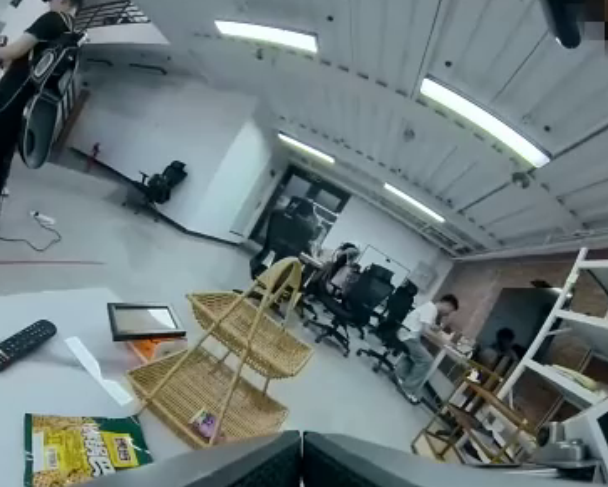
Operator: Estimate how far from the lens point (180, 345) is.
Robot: 466 millimetres
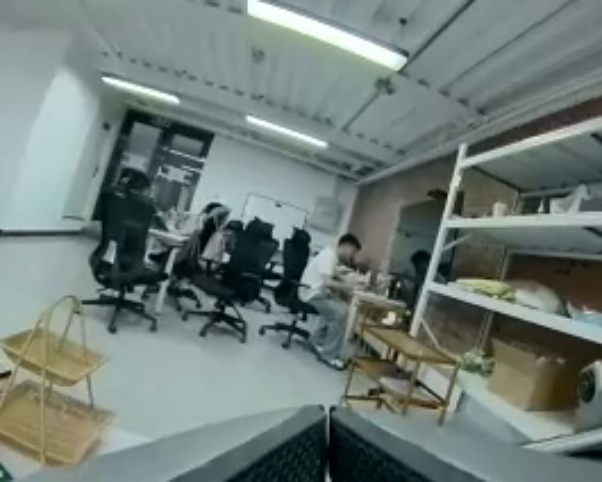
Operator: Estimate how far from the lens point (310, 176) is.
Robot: 5231 millimetres
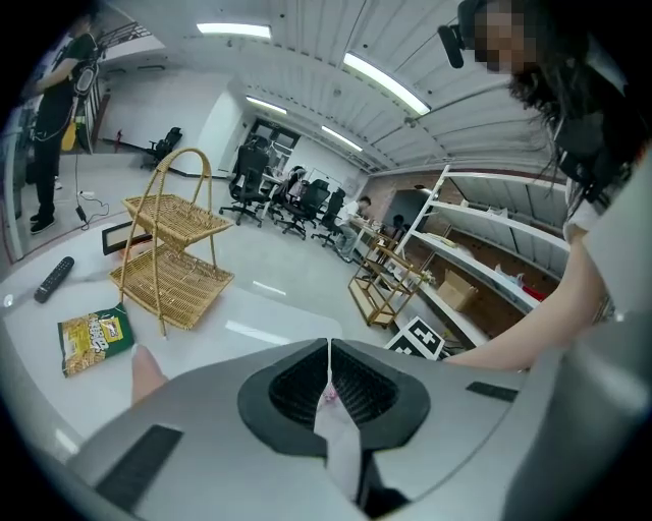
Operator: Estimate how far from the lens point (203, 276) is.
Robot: 371 millimetres
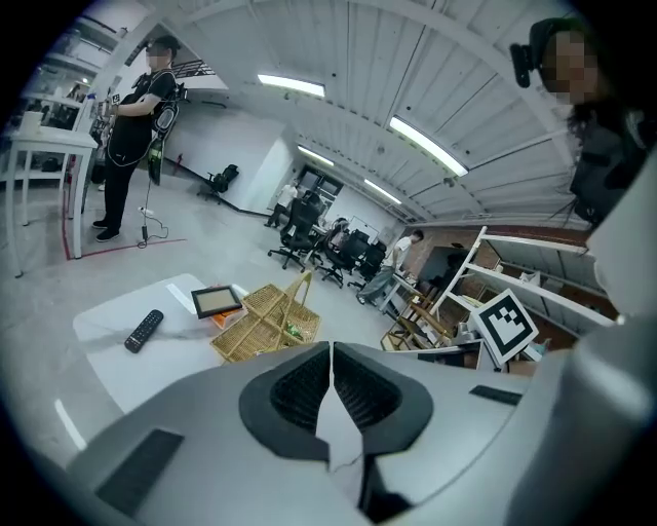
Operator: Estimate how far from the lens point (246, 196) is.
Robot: 3689 millimetres
